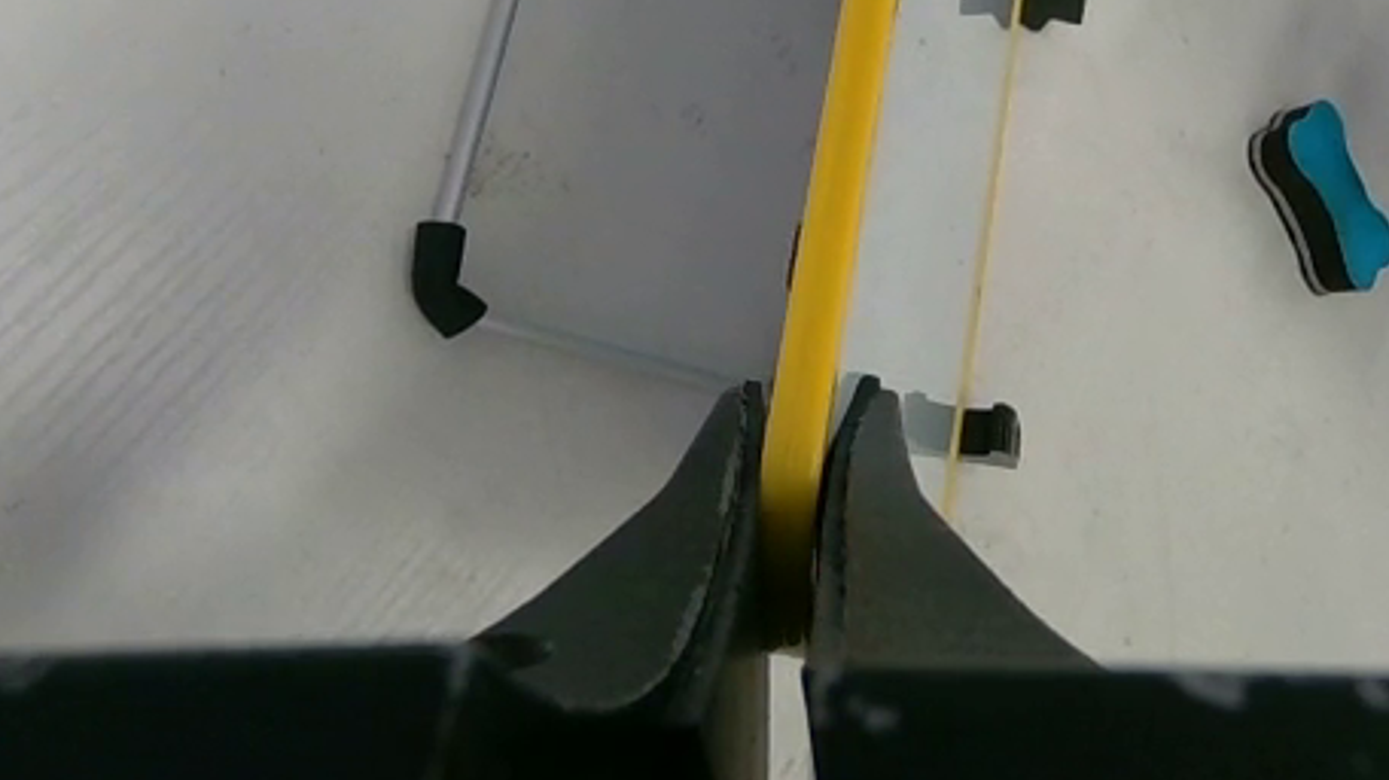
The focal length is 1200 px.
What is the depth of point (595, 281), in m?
0.292
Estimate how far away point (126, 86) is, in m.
0.238
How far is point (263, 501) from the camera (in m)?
0.245
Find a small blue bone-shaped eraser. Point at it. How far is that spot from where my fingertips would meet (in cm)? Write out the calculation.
Where the fingertips would meet: pixel (812, 419), depth ≈ 14.9 cm
Small blue bone-shaped eraser: pixel (1302, 163), depth ≈ 44.1 cm
Forward = object depth - fingertip depth = 44.1 - 14.9 = 29.2 cm
Right of the fingertips ≈ 17.1 cm
Down from the fingertips ≈ -6.1 cm
Distance = √(forward² + right² + down²) = √(29.2² + 17.1² + (-6.1)²) = 34.4 cm
